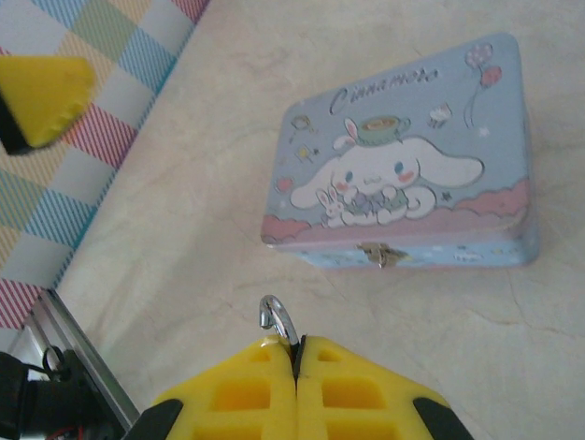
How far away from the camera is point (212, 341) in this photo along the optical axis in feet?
1.22

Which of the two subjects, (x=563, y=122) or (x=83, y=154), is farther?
(x=83, y=154)

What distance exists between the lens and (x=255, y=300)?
0.36m

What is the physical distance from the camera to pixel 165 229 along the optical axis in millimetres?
502

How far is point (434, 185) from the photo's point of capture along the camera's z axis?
208mm

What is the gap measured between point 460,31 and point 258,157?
0.24 metres

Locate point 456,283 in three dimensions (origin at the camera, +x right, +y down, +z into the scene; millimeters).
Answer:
(114, 44, 254)

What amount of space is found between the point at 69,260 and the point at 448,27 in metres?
0.73

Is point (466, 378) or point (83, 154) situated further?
point (83, 154)

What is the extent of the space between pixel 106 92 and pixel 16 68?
1.727 ft

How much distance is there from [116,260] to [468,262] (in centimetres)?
49.4

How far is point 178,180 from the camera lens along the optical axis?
1.739 ft

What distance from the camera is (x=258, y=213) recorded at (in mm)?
401

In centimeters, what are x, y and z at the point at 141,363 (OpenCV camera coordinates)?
(-17.6, 16.8, 42.5)

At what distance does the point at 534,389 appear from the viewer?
208mm

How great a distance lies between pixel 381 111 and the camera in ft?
0.82

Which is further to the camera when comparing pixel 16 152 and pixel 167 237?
pixel 167 237

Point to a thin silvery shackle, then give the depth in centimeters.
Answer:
(279, 321), 9.4 centimeters
